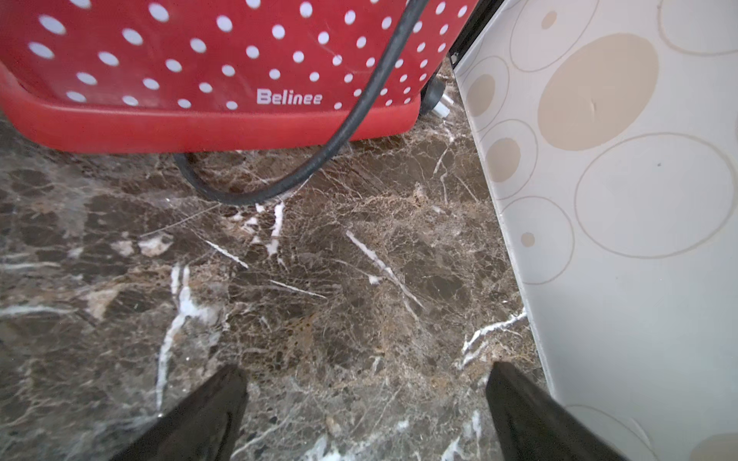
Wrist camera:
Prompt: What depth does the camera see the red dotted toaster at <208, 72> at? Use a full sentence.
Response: The camera sees the red dotted toaster at <208, 72> at a depth of 0.138 meters.

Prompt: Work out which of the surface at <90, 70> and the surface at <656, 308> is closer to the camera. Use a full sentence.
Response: Between the surface at <656, 308> and the surface at <90, 70>, the nearer to the camera turns out to be the surface at <90, 70>.

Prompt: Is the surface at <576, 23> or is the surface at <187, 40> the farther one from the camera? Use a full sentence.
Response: Depth comparison of the surface at <576, 23> and the surface at <187, 40>: the farther is the surface at <576, 23>.

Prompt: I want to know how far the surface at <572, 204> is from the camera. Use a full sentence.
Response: The z-distance from the camera to the surface at <572, 204> is 0.286 meters.

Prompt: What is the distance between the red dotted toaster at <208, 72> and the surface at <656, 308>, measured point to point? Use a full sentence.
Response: The straight-line distance between the red dotted toaster at <208, 72> and the surface at <656, 308> is 0.377 meters.

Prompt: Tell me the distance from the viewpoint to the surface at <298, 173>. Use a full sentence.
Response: The distance from the camera to the surface at <298, 173> comes out to 0.133 meters.

